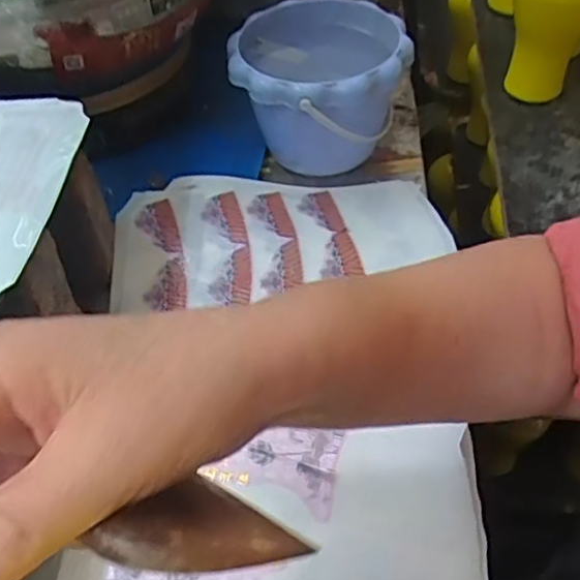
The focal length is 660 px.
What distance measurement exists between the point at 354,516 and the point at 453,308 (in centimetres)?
17.6

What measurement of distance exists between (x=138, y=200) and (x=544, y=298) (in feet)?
1.28

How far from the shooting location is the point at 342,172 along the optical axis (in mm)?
628

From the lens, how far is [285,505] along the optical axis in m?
0.41

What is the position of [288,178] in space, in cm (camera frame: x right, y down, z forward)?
(-0.1, -10.6, 62.9)

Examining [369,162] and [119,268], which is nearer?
[119,268]

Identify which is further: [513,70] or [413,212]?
[513,70]

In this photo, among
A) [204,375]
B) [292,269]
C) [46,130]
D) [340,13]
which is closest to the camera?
[204,375]

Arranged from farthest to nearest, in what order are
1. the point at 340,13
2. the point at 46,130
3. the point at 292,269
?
the point at 340,13 > the point at 292,269 > the point at 46,130

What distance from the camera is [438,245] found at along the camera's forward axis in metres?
0.58

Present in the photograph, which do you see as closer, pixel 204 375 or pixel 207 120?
pixel 204 375

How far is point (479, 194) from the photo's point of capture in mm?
1154

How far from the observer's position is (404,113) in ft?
2.27

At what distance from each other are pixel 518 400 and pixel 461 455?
0.350 feet

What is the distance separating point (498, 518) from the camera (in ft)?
3.27

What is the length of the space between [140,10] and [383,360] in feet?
1.28

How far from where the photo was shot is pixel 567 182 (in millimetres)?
726

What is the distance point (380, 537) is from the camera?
398mm

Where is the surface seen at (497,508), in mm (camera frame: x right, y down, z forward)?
(319, 335, 1005)

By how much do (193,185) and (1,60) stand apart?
183 millimetres

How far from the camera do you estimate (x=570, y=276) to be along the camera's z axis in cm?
31.0

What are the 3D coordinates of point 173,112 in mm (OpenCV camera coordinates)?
(-120, -183, 684)

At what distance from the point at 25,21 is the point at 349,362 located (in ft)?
1.31
